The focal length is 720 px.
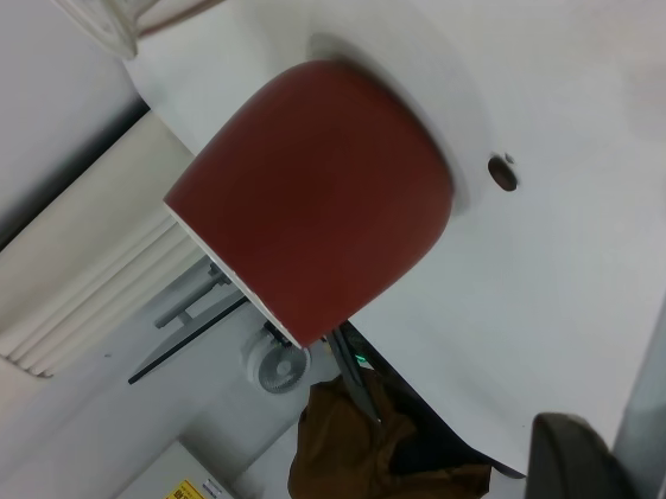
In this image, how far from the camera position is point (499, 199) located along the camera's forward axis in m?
0.27

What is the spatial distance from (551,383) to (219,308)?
1557mm

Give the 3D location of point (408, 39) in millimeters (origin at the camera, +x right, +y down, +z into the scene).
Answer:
(24, -67, 234)

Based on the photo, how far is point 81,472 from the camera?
292.6cm

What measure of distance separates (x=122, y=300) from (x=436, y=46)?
0.75 metres

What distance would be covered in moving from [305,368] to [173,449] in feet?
2.12

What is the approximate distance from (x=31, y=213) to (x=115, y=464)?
2268 millimetres

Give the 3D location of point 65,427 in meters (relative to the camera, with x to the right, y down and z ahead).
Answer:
(-1.081, 0.722, 2.915)

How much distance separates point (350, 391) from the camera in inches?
60.83

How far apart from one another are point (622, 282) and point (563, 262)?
1.10 inches

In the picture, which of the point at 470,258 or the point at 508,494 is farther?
the point at 508,494

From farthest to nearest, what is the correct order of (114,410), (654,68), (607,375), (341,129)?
(114,410), (607,375), (341,129), (654,68)

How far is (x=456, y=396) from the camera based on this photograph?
0.67 m

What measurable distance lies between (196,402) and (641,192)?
2.97 metres

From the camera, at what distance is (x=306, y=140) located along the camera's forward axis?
259 mm

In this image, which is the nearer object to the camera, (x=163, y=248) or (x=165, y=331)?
(x=163, y=248)

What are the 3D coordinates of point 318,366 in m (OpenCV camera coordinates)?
(-0.060, 0.495, 3.016)

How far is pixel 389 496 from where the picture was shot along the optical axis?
2.19 m

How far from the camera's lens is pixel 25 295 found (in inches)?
33.85

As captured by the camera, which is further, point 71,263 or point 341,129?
point 71,263

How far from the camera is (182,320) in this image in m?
2.06

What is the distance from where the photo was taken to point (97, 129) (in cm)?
90.5

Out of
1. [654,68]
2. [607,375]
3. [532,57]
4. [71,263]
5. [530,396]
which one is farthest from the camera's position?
[71,263]
